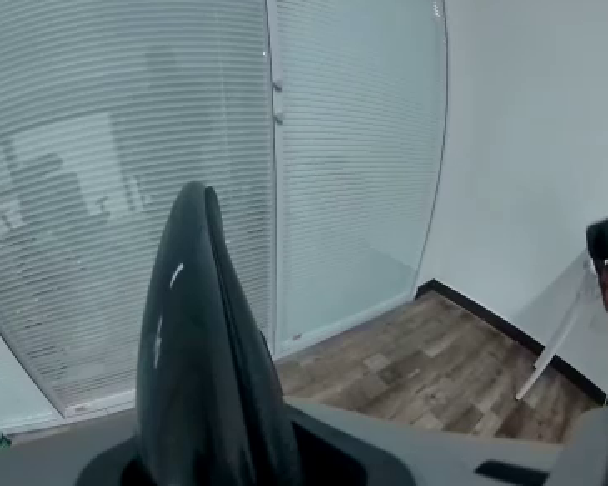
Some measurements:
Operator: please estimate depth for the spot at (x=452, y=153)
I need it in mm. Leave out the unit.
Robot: 1603
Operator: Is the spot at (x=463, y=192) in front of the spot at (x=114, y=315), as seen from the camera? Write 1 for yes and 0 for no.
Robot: 0
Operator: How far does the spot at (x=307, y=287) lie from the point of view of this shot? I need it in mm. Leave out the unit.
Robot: 1278
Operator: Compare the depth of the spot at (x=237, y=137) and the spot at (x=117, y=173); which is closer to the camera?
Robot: spot at (x=117, y=173)
